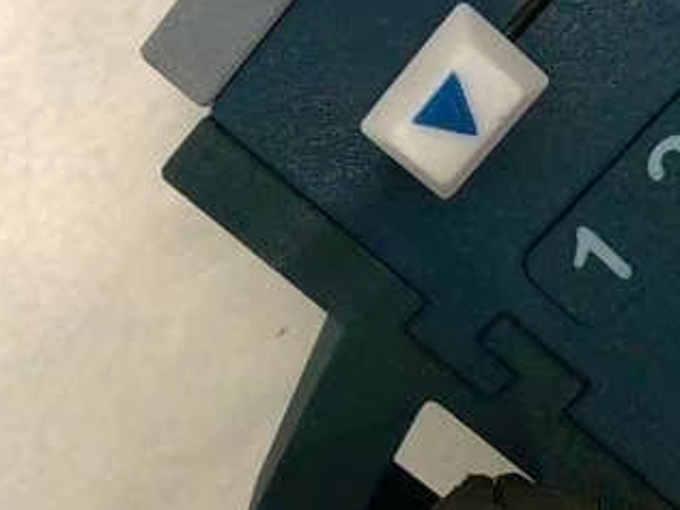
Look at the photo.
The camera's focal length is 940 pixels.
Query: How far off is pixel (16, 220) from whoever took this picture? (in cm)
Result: 21.9
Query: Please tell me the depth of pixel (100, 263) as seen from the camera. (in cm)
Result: 22.1
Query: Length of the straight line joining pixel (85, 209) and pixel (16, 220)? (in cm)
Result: 1.6
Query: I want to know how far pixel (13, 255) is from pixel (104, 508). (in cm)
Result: 6.8
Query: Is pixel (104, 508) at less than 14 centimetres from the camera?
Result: no
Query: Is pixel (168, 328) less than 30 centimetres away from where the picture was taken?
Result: yes
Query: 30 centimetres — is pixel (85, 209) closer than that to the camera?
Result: yes
